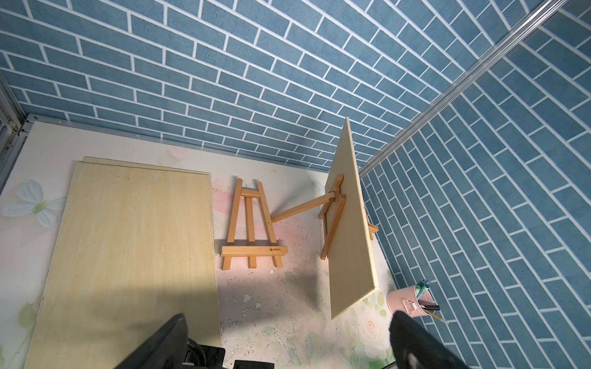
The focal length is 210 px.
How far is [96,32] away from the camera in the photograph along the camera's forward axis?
42.6 cm

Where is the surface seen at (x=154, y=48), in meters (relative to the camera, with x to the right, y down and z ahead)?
(-0.305, -0.317, 0.469)

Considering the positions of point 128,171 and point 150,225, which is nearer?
point 150,225

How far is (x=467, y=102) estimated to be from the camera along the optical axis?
2.407ft

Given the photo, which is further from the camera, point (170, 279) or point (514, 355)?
point (514, 355)

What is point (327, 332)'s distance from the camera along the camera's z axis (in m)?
0.60

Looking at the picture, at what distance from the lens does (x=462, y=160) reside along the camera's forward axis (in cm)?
73.9

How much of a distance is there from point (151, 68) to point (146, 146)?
20.5 cm

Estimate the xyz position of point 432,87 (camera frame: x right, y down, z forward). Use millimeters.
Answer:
(514, -370, 739)

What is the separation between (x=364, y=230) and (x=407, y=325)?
32.7 cm

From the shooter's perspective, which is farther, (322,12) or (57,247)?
(322,12)

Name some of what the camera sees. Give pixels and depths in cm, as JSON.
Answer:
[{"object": "flat board", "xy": [128, 249], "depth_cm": 46.1}, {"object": "easel", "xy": [332, 214], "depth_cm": 59.2}]

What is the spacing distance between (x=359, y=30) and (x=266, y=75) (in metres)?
0.26

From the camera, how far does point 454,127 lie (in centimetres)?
76.4

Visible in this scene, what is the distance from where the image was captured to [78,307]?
38.4cm

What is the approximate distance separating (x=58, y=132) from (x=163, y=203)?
298mm

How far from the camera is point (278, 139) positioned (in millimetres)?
783

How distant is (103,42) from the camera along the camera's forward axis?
442mm
